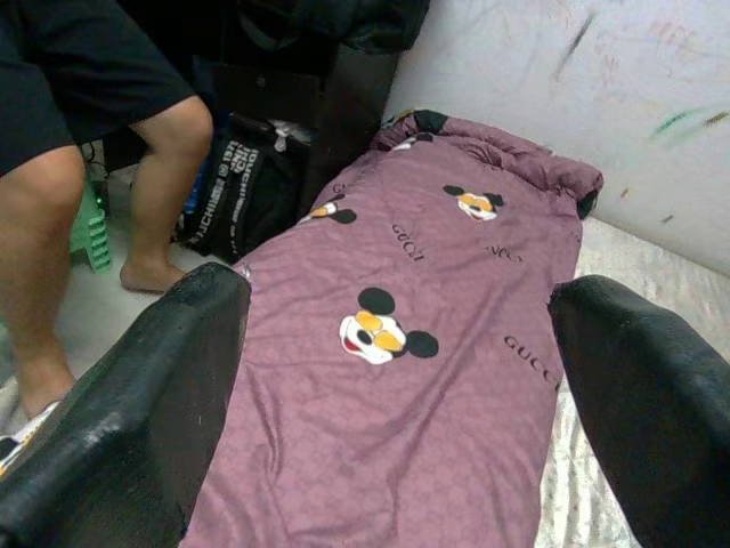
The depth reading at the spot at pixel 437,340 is 25.9 inches.
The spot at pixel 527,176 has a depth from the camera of 44.9 inches.
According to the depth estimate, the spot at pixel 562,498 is 21.4 inches from the camera.
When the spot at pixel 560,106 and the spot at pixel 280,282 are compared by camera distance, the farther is the spot at pixel 560,106.
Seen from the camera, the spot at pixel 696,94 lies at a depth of 40.6 inches.
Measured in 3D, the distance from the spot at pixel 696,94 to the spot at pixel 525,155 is 14.6 inches.
